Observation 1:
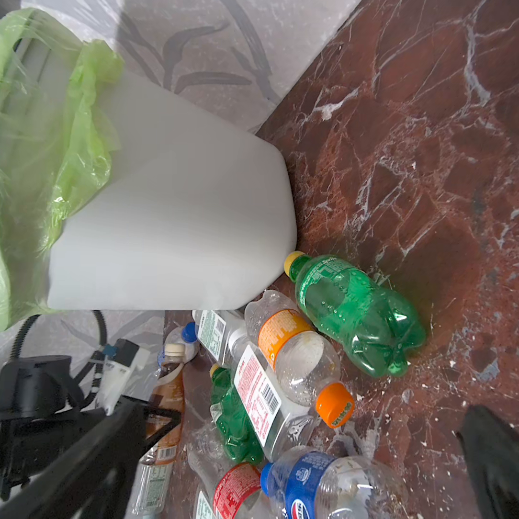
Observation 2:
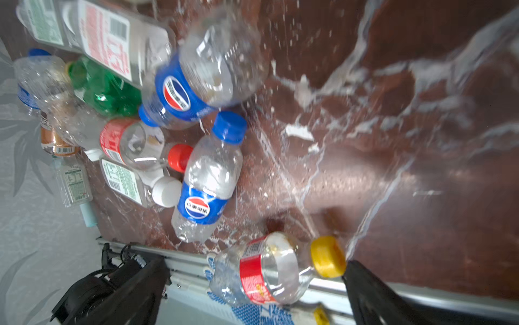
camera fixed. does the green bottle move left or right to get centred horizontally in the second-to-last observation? left
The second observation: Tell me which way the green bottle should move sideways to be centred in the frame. right
